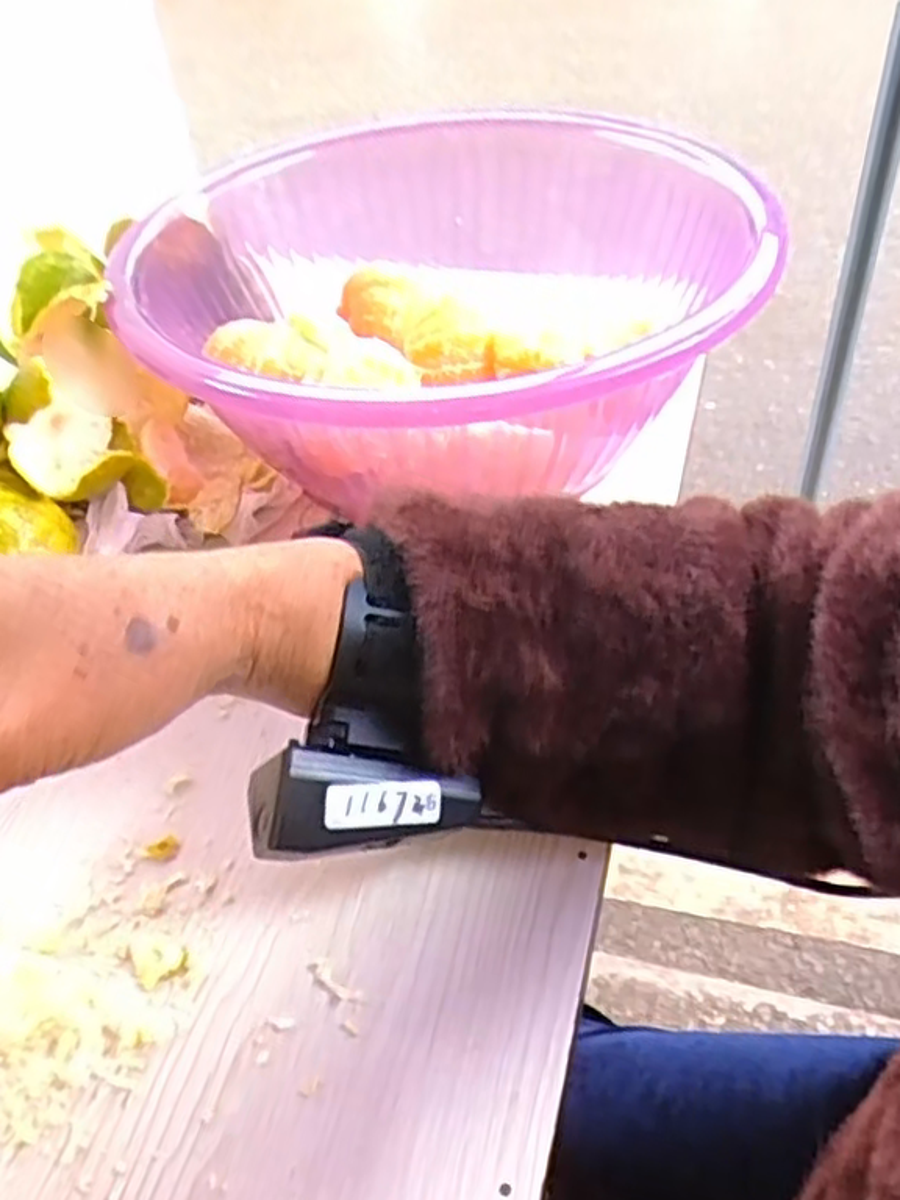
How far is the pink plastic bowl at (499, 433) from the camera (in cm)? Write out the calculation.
Endpoints: (109, 318), (786, 254)
Physical size ~ 37.4 cm
Apparent size = sqrt((786 - 109)**2 + (318 - 254)**2) = 680 px
Focal length ~ 900 px
Distance = focal length * physical size / apparent size = 900 * 37.4 / 680 = 49.5 cm
